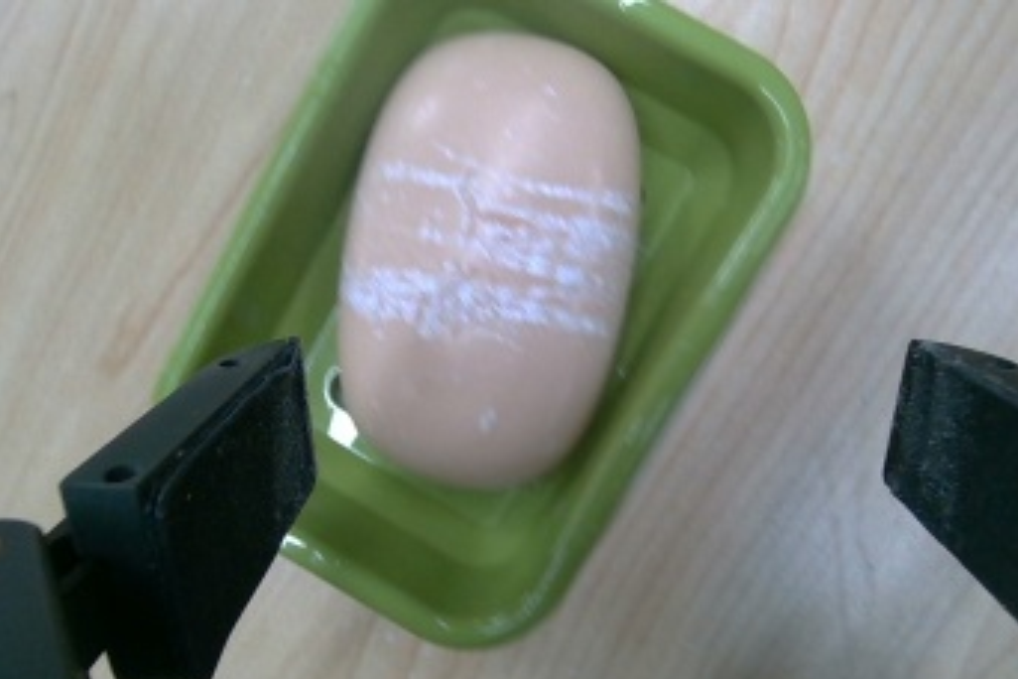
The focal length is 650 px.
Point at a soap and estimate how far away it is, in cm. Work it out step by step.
Position in the image: (489, 254)
Endpoints: (350, 233), (630, 285)
Size in the image = sqrt((630 - 350)**2 + (285 - 233)**2) = 285 px
True size ~ 5.5 cm
Depth = focal length * true size / size in the image = 650 * 5.5 / 285 = 12.5 cm
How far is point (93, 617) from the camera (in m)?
0.062
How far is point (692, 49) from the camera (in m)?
0.123
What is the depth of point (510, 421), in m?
0.123
